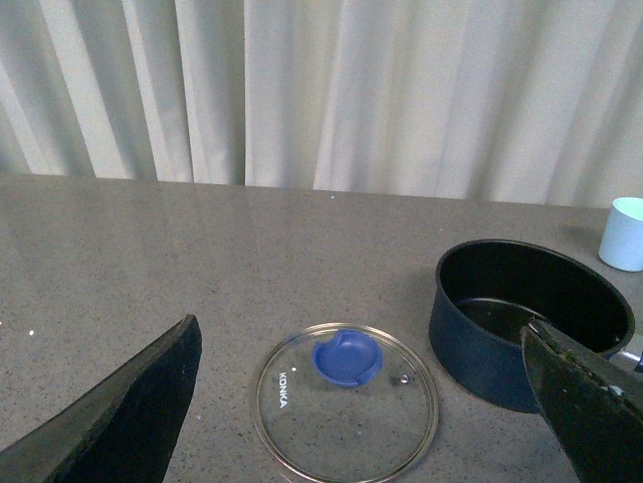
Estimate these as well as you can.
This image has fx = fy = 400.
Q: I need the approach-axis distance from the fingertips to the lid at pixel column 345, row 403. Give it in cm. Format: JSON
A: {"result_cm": 16.0}
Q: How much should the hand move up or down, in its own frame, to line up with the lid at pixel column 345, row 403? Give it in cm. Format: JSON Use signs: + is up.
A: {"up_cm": -22.6}
